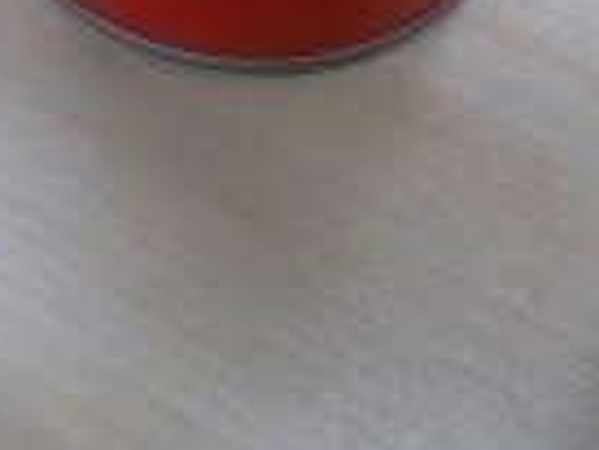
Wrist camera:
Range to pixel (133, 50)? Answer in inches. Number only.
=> 4.9
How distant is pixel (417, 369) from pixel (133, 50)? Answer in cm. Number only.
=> 5.5
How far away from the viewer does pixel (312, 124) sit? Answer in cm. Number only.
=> 12.4
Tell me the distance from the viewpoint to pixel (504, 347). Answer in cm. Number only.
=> 11.4
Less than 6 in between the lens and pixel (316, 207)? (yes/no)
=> Yes
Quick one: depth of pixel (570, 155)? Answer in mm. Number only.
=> 126
